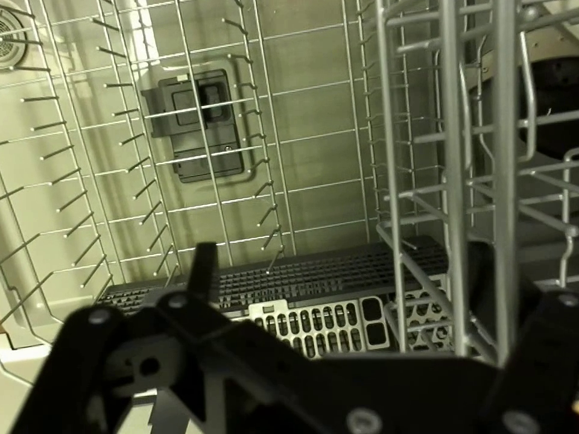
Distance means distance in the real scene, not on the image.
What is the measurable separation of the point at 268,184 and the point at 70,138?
28.0 cm

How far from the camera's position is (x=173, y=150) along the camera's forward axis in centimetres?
60.0

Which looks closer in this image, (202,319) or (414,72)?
(202,319)

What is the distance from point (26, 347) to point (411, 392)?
0.76 metres

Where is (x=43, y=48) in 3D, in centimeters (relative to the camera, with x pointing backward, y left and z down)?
(-55.4, 31.9, -21.9)

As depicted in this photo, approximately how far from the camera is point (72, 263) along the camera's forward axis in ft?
2.10

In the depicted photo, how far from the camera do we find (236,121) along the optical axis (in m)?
0.58

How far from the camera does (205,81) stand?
1.856 ft

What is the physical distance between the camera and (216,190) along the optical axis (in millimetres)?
584

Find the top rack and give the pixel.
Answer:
(505, 150)

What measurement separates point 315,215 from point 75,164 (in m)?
0.33

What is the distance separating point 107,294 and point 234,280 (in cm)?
17.0

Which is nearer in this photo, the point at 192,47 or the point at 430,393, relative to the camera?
the point at 430,393

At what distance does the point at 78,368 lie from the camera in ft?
0.28

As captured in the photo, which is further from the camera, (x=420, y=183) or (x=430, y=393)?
(x=420, y=183)

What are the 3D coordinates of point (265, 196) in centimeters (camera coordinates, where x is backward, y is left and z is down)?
(-62.0, 3.5, -2.9)

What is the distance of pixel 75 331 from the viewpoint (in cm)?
9.8

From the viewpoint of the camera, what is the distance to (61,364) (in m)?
0.09
